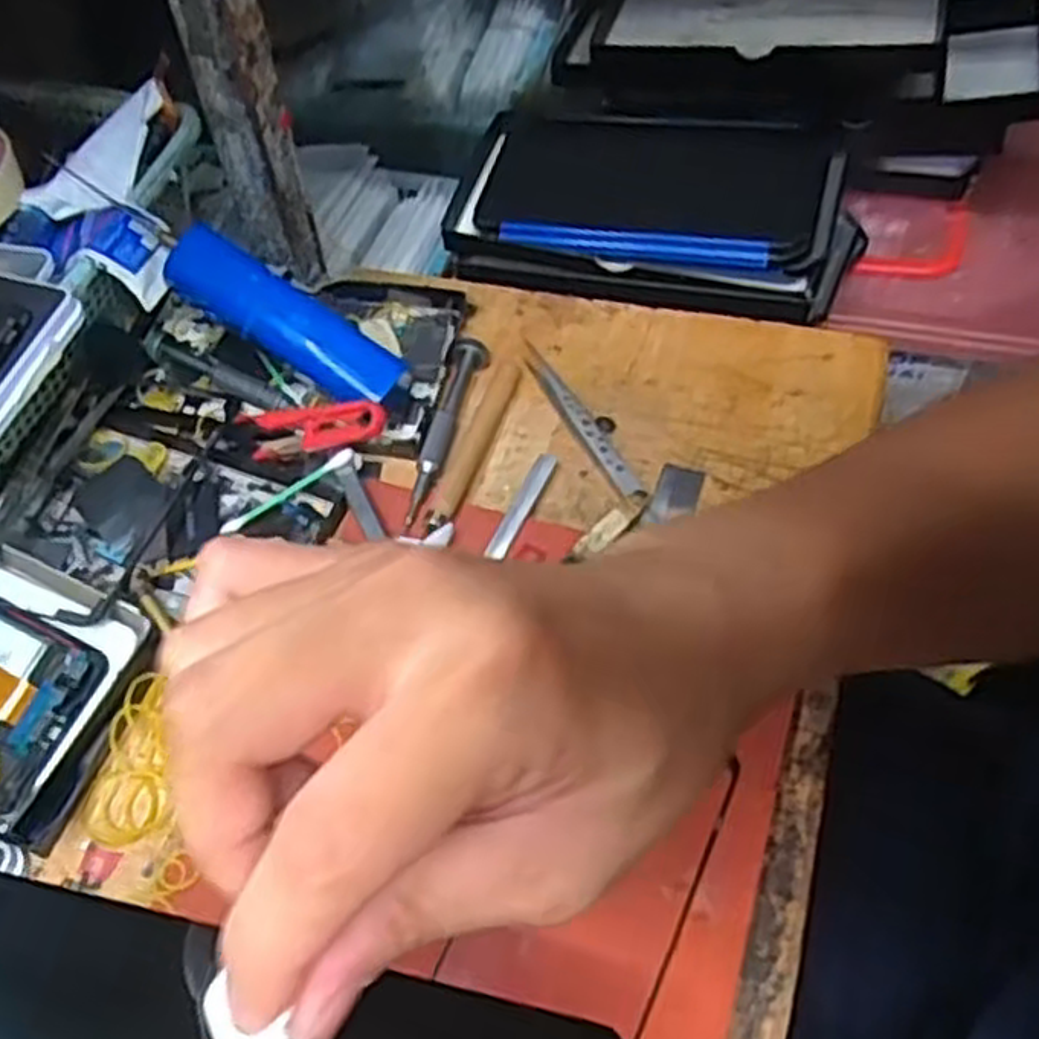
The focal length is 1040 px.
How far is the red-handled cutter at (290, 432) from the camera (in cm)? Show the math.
Edge pixels: (213, 445), (386, 423)
True span parallel to the image plane ≈ 8.4 cm
Span in pixels = √((386 − 213)² + (445 − 423)²) = 174 px
Distance from the camera = focal length × true span / span in pixels = 1040 × 8.4 / 174 = 50.2 cm
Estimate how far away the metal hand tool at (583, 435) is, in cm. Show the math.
Edge pixels: (527, 344), (642, 510)
True span parallel to the image plane ≈ 9.7 cm
Span in pixels = √((642 − 527)² + (510 − 344)²) = 202 px
Distance from the camera = focal length × true span / span in pixels = 1040 × 9.7 / 202 = 49.9 cm
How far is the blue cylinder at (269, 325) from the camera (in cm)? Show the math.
Edge pixels: (173, 246), (395, 393)
True span parallel to the image plane ≈ 13.1 cm
Span in pixels = √((395 − 173)² + (393 − 246)²) = 266 px
Distance from the camera = focal length × true span / span in pixels = 1040 × 13.1 / 266 = 51.2 cm
